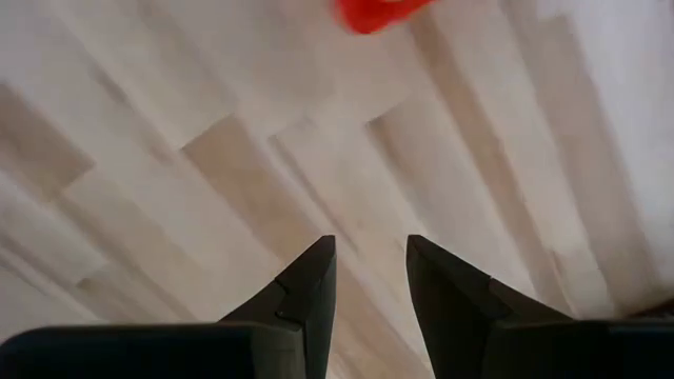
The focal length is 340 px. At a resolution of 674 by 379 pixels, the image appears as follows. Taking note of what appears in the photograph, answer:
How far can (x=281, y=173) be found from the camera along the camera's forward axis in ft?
0.623

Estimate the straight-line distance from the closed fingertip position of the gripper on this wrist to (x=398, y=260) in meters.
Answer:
0.115

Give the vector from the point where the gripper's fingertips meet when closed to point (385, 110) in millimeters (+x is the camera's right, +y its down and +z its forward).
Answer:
(13, -60, 67)

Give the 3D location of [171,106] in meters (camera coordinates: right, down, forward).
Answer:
(-0.086, -0.042, 0.172)

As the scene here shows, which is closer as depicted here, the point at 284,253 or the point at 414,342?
the point at 284,253

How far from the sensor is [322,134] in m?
0.181

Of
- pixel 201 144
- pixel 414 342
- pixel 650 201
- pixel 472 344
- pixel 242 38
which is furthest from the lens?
pixel 414 342

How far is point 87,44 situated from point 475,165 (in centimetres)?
20.4

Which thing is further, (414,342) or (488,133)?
(414,342)

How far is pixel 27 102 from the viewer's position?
6.63 inches

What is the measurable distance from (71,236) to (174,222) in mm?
64

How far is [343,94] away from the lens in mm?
172

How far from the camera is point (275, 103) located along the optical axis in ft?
0.569

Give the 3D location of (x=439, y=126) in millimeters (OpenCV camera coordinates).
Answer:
(53, -34, 181)

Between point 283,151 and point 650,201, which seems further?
point 650,201

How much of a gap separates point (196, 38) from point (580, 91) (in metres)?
0.195

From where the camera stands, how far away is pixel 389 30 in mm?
160

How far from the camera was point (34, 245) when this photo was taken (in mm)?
205

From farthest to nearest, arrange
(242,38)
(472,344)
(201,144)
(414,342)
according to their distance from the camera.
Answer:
(414,342), (201,144), (242,38), (472,344)

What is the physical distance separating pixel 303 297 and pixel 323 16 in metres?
0.135

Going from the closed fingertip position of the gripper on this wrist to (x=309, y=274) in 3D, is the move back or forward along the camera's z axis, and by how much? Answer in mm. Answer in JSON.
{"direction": "back", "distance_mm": 31}

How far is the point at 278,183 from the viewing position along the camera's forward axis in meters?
0.193

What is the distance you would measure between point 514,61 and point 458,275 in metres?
0.138

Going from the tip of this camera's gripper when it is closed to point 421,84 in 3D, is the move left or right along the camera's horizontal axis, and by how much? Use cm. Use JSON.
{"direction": "right", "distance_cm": 3.0}

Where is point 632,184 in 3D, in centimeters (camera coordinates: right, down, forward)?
(17.3, -0.3, 20.0)

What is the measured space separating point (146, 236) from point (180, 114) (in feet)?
0.267

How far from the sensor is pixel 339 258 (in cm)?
21.6
